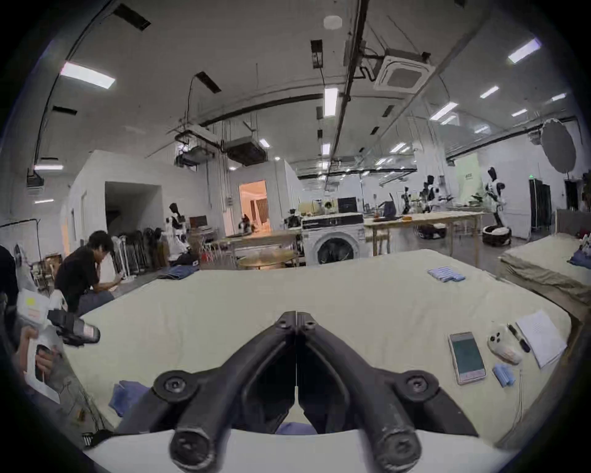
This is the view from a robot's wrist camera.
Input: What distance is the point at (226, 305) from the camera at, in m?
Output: The point at (226, 305) has a depth from the camera of 0.672 meters.
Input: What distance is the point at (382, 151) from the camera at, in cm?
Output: From where the picture was taken, the point at (382, 151) is about 792.6 centimeters away.
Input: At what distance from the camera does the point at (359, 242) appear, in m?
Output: In this image, the depth of the point at (359, 242) is roughly 1.587 meters.
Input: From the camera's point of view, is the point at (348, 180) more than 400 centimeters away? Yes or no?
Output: Yes
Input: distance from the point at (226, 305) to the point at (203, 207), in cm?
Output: The point at (226, 305) and the point at (203, 207) are 628.9 centimeters apart.
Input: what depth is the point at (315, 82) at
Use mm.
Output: The point at (315, 82) lies at roughly 4228 millimeters from the camera.
